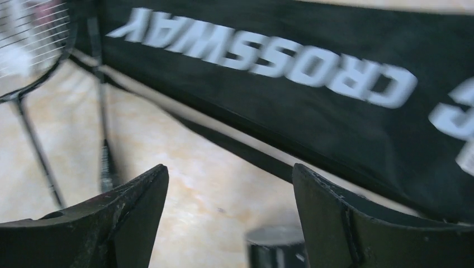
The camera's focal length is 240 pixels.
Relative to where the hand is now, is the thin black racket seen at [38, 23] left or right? Left, judging by the image.
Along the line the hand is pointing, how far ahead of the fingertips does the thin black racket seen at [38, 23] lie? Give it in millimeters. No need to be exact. Estimated 253 mm.
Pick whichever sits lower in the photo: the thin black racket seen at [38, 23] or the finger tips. In the photo, the finger tips appear lower than the thin black racket seen at [38, 23].
